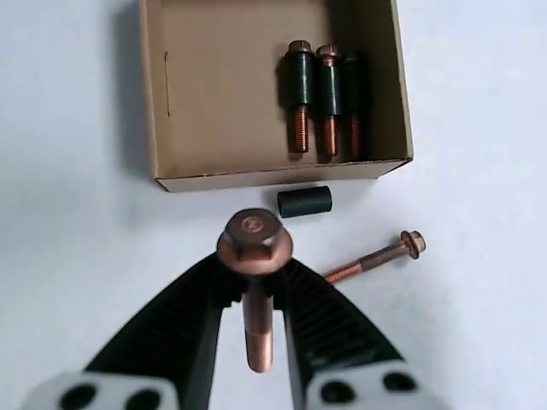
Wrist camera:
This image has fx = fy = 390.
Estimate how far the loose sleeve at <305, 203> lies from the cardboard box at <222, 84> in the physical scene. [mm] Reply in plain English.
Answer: I'd say 112 mm.
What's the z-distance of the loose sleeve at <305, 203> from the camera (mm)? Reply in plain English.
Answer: It's about 269 mm away.
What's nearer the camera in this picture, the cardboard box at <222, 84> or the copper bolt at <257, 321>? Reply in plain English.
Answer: the copper bolt
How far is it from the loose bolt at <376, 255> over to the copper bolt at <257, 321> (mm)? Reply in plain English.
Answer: The distance is about 167 mm.
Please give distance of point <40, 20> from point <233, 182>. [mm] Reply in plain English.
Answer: The distance is about 199 mm.
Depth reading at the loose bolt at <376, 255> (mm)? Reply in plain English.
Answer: I'd say 279 mm.
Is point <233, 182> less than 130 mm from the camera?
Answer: no
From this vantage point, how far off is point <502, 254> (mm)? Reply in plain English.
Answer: Its depth is about 295 mm.
